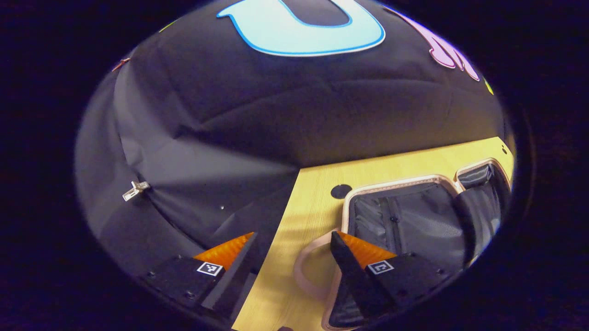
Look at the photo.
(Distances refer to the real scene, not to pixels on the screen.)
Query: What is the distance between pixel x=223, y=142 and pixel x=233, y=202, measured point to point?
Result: 213 mm
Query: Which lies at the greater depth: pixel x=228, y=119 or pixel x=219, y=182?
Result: pixel x=219, y=182
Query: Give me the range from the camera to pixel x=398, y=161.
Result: 348 mm
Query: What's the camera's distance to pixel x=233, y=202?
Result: 426 mm
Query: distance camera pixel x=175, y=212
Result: 318 mm
